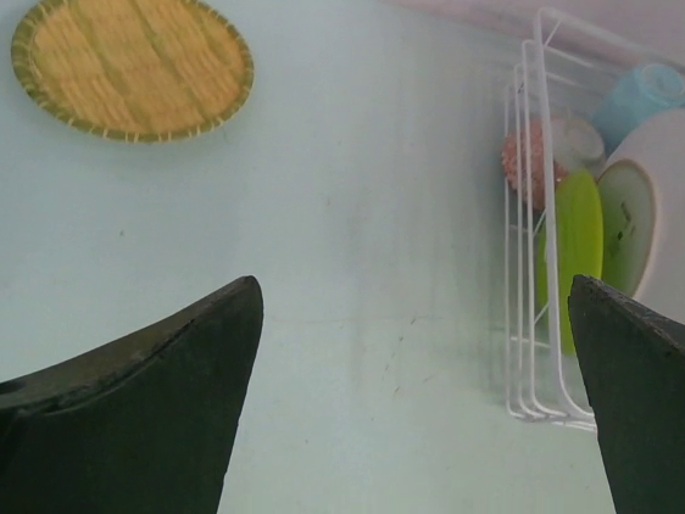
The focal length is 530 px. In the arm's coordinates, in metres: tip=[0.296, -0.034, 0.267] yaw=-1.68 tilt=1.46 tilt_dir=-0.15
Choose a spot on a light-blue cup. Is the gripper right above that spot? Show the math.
Light-blue cup: pixel (649, 93)
Spot straight below the gripper: (287, 443)
Error right in the image ≈ 0.281 m
Error up in the image ≈ 0.307 m
Image right, in the arm's axes = (cos(yaw), sin(yaw)) = (cos(-1.68), sin(-1.68)) = (-0.109, -0.994)
Image up, in the arm's axes = (-sin(yaw), cos(yaw)) = (0.994, -0.109)
Move = error right × image right + error up × image up = 0.281 × (-0.109, -0.994) + 0.307 × (0.994, -0.109) = (0.275, -0.313) m
New position = tip + move = (0.296, -0.034) + (0.275, -0.313) = (0.571, -0.347) m
Distance to move = √(0.275² + (-0.313)²) = 0.417 m
Lined up (within 0.02 m)? 0.417 ≥ 0.02, so no
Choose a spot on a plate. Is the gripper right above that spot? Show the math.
Plate: pixel (132, 60)
Spot straight below the gripper: (287, 443)
Error right in the image ≈ -0.173 m
Error up in the image ≈ 0.294 m
Image right, in the arm's axes = (cos(yaw), sin(yaw)) = (cos(-1.68), sin(-1.68)) = (-0.109, -0.994)
Image up, in the arm's axes = (-sin(yaw), cos(yaw)) = (0.994, -0.109)
Move = error right × image right + error up × image up = -0.173 × (-0.109, -0.994) + 0.294 × (0.994, -0.109) = (0.311, 0.140) m
New position = tip + move = (0.296, -0.034) + (0.311, 0.140) = (0.607, 0.106) m
Distance to move = √(0.311² + 0.140²) = 0.341 m
Lined up (within 0.02 m)? 0.341 ≥ 0.02, so no
